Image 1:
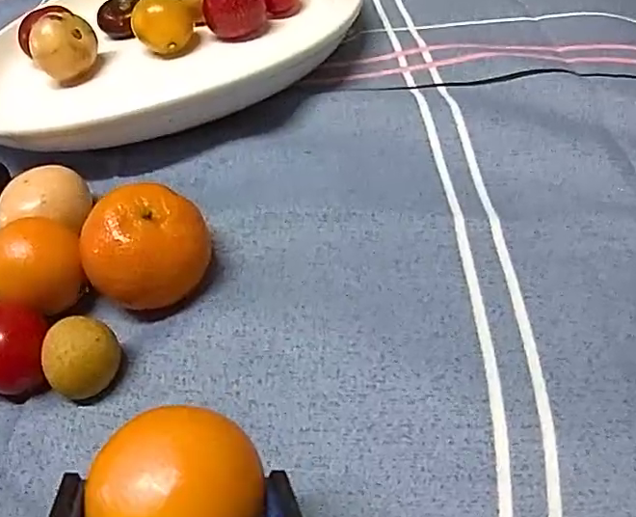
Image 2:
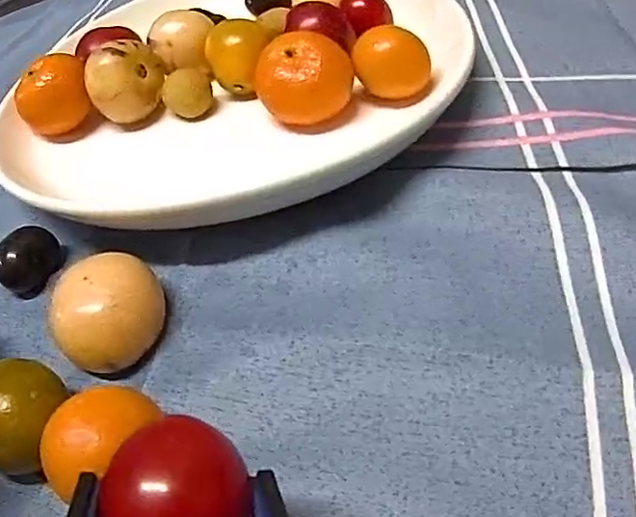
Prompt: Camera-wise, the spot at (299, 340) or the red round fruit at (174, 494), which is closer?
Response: red round fruit at (174, 494)

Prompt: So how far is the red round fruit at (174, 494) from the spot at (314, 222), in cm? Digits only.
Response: 14.8

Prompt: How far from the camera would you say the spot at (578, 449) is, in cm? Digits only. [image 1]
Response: 14.6

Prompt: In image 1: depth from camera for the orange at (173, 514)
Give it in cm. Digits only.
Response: 9.2

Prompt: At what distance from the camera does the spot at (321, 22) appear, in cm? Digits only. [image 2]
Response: 28.2

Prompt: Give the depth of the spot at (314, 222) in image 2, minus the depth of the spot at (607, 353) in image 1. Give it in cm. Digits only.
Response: 6.6

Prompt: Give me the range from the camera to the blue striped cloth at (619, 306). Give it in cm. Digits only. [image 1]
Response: 17.8

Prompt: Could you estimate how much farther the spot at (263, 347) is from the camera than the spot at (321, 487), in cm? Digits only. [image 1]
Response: 3.4

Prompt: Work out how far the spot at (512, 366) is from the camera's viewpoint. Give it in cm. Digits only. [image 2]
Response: 17.6

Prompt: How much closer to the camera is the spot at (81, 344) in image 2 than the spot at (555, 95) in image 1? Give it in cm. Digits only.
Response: 7.4

